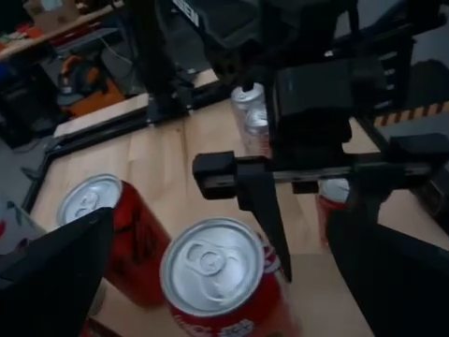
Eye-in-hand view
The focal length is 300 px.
How far to the side of the end effector does the Coke can near [334, 187] lie?
[1] left by 0.142 m
[2] right by 0.142 m
Answer: [2] right by 0.142 m
How far to go forward till I'm level with the Coke can near [334, 187]?
[1] 0.211 m
[2] 0.150 m
Answer: [1] 0.211 m
